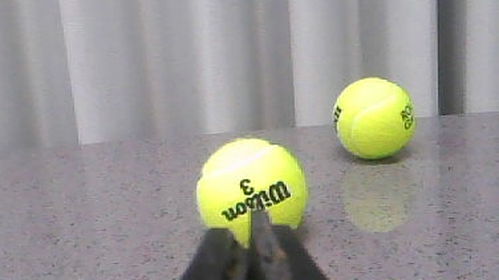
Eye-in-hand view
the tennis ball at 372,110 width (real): 62 mm
